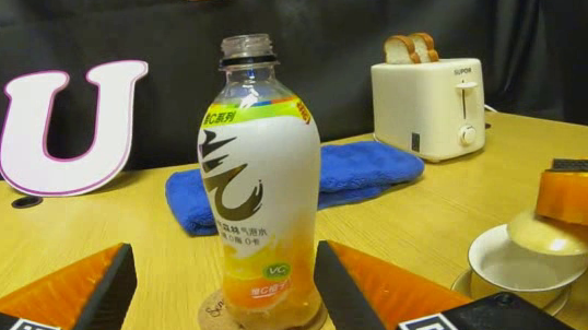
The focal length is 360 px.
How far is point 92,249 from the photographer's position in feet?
1.039

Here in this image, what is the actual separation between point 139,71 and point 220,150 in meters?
0.509

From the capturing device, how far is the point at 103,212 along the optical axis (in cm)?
41.1

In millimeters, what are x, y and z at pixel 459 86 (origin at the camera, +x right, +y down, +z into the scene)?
(250, -115, 467)

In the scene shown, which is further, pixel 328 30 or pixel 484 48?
pixel 484 48

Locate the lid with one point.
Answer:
(556, 231)

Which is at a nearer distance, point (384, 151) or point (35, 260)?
point (35, 260)

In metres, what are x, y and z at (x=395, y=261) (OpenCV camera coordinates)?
(0.090, 0.098, 0.289)

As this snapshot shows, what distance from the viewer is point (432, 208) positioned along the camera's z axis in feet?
1.237

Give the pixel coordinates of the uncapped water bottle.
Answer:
[258,178]

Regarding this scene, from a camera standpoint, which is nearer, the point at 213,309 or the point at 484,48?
the point at 213,309

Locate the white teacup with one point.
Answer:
[524,263]

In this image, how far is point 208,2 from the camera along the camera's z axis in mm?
568

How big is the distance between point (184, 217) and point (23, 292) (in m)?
0.274

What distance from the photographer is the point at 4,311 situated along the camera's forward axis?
0.245ft

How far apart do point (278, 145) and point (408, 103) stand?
44.0cm

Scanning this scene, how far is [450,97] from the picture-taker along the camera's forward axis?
477 millimetres

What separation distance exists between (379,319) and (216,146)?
103 millimetres

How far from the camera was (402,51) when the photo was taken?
1.826ft

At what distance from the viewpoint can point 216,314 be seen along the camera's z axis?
23.0cm
